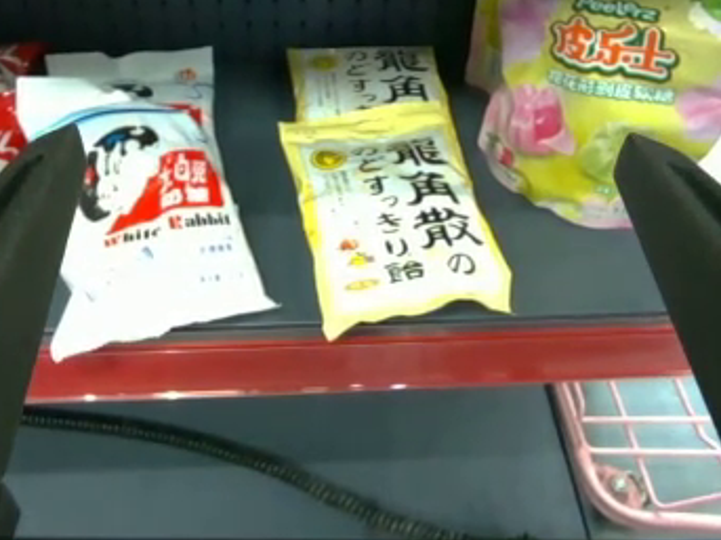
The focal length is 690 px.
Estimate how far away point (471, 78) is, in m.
0.570
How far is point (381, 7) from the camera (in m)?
0.564
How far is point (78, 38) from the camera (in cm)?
57.6
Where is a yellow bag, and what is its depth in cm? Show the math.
Location: (404, 248)
Opposite edges: (307, 238), (474, 200)
Span in pixels = √((474 - 307)² + (238 - 200)²) = 171 px
True span ≈ 11.4 cm
Depth = focal length × true span / span in pixels = 690 × 11.4 / 171 = 46.0 cm
